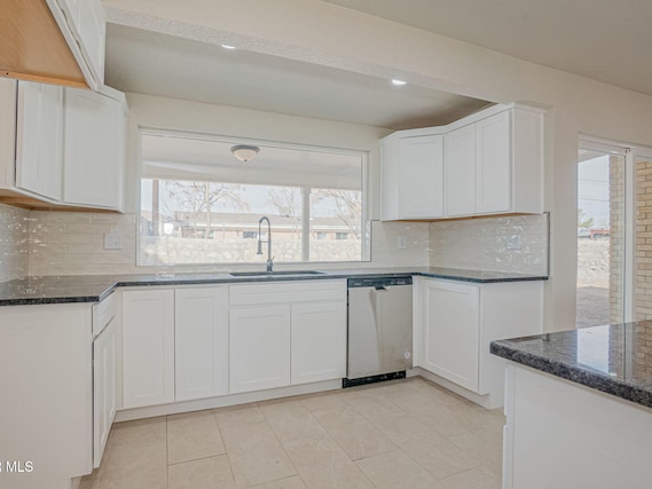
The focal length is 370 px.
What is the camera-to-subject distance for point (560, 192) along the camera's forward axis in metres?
2.82

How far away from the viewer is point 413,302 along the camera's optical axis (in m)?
3.26

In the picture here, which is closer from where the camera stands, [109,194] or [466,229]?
[109,194]

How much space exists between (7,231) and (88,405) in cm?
131

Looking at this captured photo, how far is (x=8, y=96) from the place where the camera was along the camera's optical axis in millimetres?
1559

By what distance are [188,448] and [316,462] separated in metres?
0.75

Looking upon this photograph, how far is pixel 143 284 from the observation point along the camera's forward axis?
7.88ft

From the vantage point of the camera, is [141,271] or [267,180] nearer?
[141,271]

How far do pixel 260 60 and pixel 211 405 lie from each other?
2.39 meters

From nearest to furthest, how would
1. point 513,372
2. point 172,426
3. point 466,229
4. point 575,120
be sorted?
1. point 513,372
2. point 172,426
3. point 575,120
4. point 466,229

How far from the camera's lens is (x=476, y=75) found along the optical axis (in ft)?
7.86

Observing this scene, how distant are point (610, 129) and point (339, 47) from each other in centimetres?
247

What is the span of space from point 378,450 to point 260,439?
70cm

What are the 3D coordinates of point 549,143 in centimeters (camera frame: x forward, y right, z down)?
(281, 166, -75)

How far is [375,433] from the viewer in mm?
2318

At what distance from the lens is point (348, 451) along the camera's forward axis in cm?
211

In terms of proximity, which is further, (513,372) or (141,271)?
(141,271)

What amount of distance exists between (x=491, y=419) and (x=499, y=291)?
87cm

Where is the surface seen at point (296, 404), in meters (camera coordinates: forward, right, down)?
(2.73, -0.22, 1.17)

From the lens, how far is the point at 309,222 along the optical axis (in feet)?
11.8

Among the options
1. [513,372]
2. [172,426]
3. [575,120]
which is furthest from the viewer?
[575,120]

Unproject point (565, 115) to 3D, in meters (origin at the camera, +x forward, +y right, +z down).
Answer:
(2.84, 1.80, -0.97)

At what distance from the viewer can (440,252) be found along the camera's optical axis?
392cm
